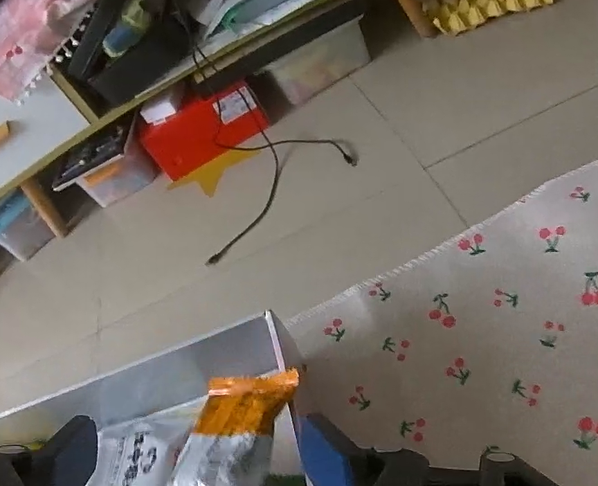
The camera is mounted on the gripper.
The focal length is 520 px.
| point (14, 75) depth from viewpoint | 728mm |
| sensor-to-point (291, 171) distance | 852mm |
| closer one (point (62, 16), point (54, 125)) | point (62, 16) |
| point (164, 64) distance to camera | 804mm |
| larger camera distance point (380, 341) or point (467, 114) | point (467, 114) |
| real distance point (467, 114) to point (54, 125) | 696mm |
